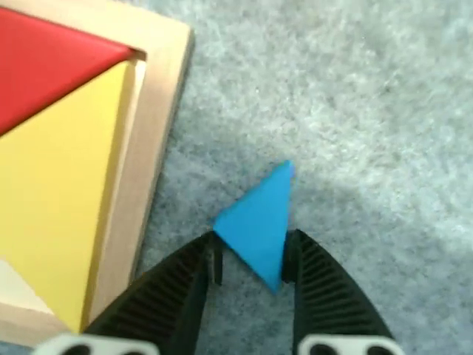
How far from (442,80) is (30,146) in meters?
0.128

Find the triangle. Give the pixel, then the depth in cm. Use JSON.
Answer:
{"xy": [255, 225], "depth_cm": 10.8}

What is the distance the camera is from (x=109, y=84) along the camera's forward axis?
95mm

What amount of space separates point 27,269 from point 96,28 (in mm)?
81

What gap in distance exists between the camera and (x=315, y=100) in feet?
0.349

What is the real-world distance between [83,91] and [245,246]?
67mm

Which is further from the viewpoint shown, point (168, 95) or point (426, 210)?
point (426, 210)

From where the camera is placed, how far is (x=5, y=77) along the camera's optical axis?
0.307 feet

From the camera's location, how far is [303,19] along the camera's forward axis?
3.91 inches

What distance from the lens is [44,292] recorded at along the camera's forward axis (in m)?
0.115

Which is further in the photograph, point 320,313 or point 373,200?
point 373,200

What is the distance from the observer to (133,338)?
0.076m

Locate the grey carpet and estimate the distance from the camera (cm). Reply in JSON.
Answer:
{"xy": [354, 111], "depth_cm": 10.8}

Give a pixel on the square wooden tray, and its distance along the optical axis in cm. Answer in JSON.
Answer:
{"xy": [159, 148], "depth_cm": 10.2}

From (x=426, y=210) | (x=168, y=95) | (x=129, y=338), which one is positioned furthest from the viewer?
(x=426, y=210)

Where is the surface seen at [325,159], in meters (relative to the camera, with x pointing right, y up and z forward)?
(0.027, 0.006, 0.112)

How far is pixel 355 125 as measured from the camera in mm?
109

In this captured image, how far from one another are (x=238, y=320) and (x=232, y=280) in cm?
1.9

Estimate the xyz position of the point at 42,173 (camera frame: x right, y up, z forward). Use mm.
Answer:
(-62, 1, 102)

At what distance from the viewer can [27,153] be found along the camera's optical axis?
0.100m
